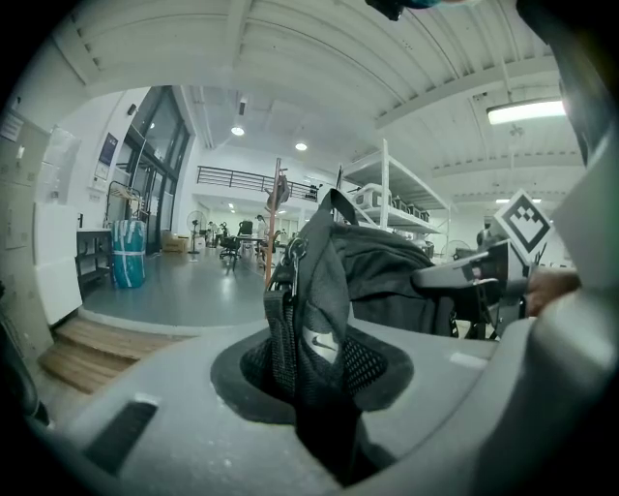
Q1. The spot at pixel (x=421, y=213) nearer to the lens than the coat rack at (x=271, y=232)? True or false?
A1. False

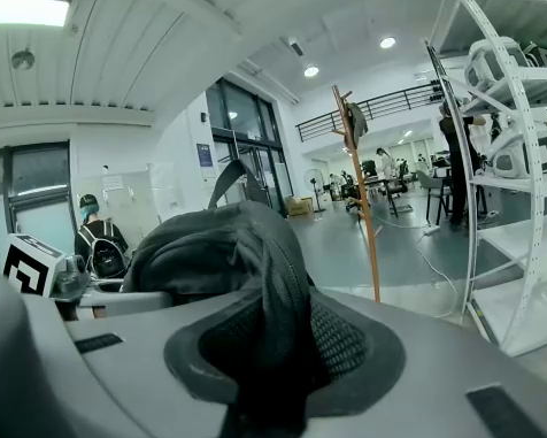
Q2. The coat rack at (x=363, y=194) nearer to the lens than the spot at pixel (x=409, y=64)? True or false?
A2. True

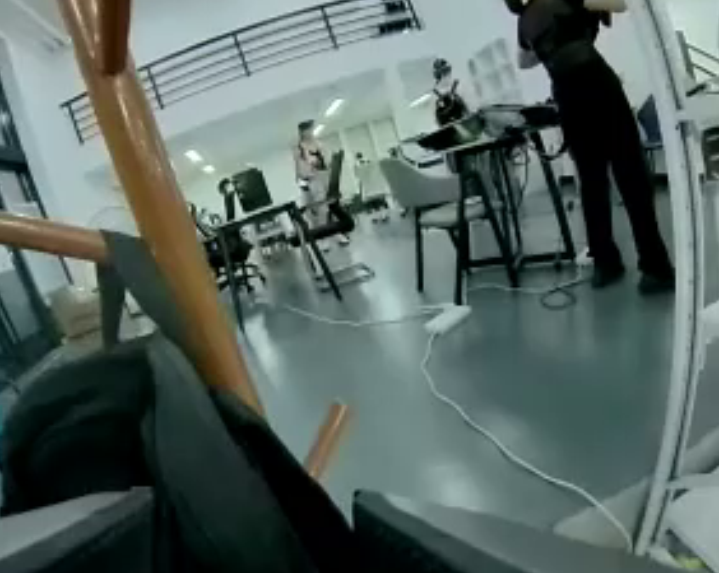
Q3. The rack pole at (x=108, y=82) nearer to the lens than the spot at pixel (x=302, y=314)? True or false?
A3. True

